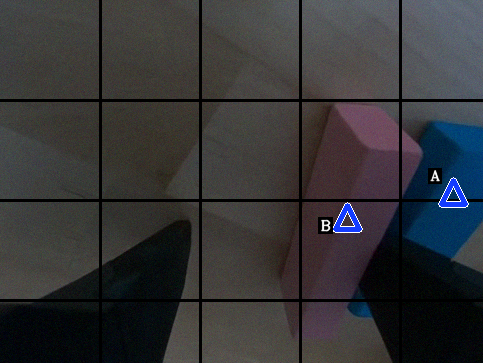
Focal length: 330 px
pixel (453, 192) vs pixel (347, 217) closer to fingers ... pixel (347, 217)
